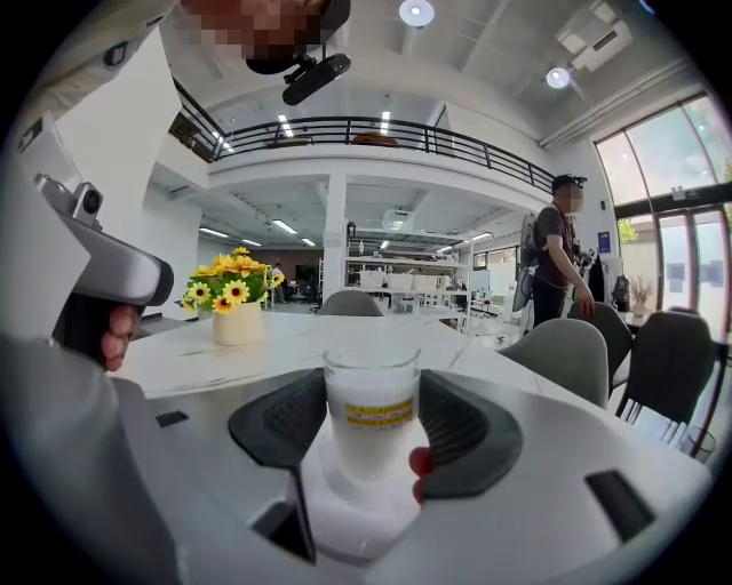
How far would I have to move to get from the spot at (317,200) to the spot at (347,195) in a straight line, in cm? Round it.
69 cm.
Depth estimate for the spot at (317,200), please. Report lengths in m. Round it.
3.55 m.
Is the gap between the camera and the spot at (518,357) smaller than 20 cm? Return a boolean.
False
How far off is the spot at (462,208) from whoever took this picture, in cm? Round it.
353 cm.
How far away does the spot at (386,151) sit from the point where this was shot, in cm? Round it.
213 cm.
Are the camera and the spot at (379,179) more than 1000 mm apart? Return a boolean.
True
